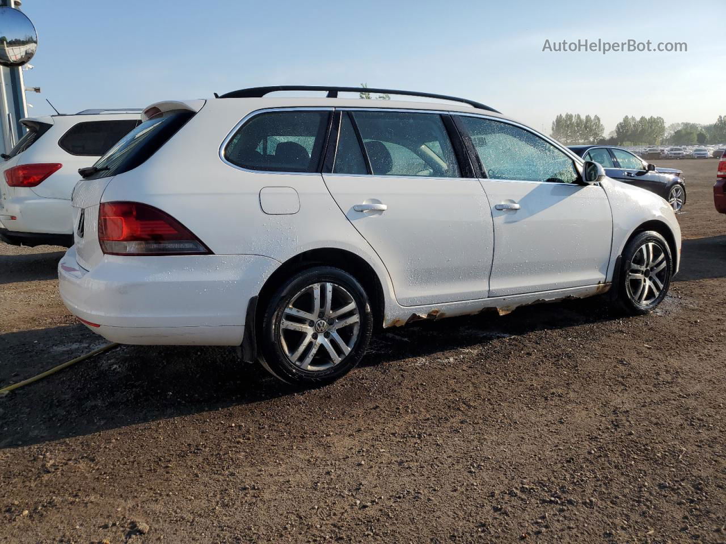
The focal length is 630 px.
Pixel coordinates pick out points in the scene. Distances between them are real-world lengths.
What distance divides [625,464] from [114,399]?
2.80 m

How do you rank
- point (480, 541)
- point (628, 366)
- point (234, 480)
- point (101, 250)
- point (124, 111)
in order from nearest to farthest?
point (480, 541)
point (234, 480)
point (101, 250)
point (628, 366)
point (124, 111)

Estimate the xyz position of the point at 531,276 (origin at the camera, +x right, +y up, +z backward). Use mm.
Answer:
(1243, -31, -4637)

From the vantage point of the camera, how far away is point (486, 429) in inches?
129

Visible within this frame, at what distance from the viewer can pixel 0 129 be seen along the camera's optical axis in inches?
565

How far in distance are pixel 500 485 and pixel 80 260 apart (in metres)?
2.70

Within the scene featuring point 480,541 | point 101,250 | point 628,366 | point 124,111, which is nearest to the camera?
point 480,541

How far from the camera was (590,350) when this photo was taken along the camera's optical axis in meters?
4.54

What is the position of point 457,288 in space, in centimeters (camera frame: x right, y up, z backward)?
(65, -12, -433)

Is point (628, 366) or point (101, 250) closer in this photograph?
point (101, 250)

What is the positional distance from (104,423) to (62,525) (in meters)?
0.99

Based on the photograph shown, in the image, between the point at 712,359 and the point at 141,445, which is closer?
the point at 141,445

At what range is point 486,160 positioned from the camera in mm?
4508

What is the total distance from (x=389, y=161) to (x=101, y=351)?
2471mm

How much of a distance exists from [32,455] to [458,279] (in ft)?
8.91

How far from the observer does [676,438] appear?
3.11 m

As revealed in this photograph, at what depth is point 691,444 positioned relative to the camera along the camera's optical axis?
3047 mm

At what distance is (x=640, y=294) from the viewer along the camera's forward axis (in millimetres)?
5340

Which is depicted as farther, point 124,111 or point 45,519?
point 124,111

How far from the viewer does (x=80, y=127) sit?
299 inches

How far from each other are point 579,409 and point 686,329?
2054mm

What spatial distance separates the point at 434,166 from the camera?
14.1 ft

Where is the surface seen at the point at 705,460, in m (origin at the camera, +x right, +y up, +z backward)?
(1.57, -0.86, -2.88)
